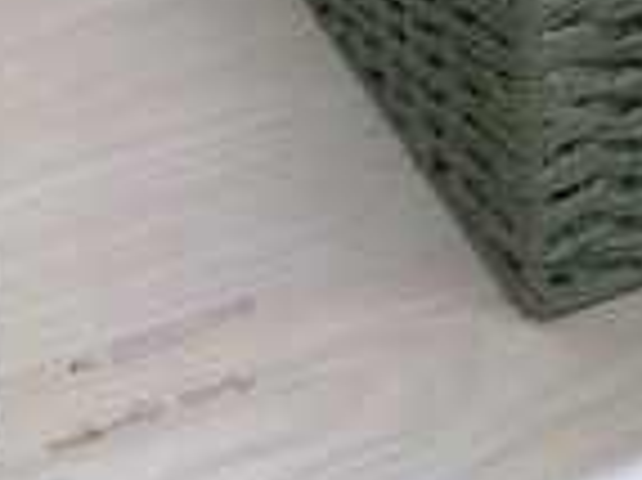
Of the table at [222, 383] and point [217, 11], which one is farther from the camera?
point [217, 11]
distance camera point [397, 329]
around 24.9cm
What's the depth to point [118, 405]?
around 24.6cm
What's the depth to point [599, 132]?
around 21.2cm
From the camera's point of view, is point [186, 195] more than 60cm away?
no
